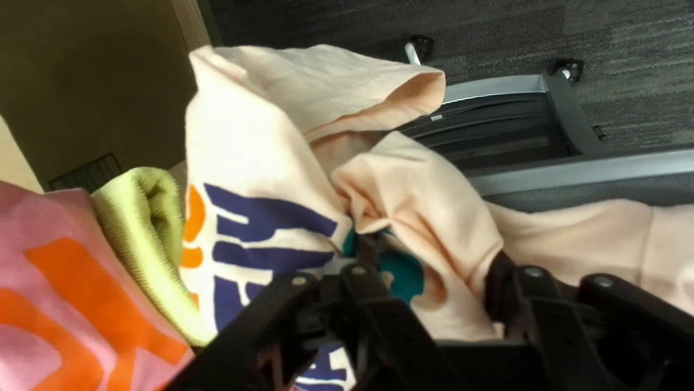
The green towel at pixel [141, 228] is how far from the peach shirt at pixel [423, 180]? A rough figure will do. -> About 14 cm
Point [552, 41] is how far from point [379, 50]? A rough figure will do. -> About 47 cm
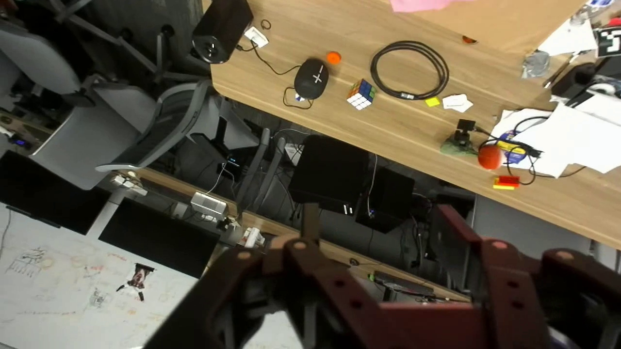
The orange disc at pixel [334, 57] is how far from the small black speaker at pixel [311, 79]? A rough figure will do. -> About 9 cm
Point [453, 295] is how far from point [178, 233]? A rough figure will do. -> About 225 cm
